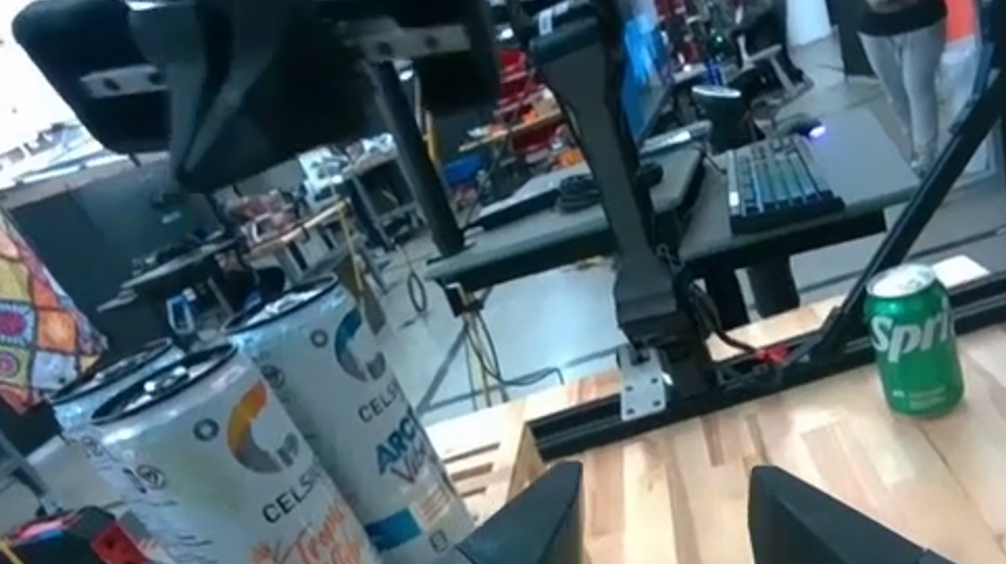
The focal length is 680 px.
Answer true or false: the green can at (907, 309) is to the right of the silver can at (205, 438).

true

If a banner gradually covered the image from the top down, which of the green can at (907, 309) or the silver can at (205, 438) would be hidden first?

the green can

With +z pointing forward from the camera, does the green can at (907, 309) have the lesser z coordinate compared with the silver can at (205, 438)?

no

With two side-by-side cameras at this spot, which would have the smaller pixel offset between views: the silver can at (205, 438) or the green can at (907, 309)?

the green can

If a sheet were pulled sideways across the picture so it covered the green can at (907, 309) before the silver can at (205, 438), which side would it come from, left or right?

right

